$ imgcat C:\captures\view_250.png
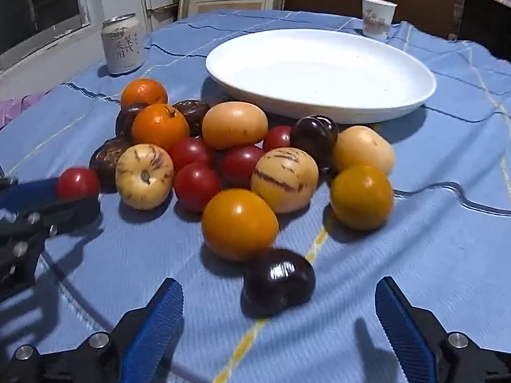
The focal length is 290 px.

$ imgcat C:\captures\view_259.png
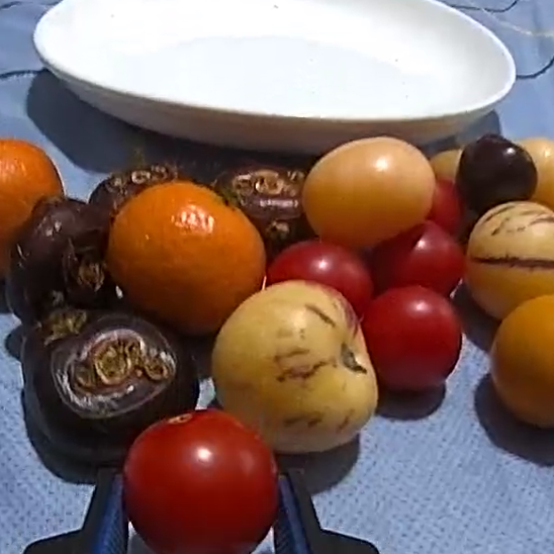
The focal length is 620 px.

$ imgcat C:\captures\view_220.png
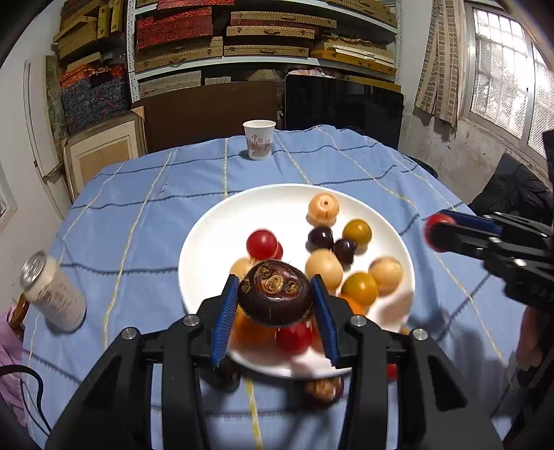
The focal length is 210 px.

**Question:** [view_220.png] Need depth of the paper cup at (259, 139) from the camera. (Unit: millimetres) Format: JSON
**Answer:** {"answer_mm": 434}

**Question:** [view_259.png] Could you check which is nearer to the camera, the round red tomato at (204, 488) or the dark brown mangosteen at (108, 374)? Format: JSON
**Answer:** {"answer": "round red tomato"}

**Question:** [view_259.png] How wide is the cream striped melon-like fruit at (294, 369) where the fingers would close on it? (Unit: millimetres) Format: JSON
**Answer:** {"answer_mm": 38}

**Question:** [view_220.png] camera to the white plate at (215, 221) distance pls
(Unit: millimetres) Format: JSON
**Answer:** {"answer_mm": 261}

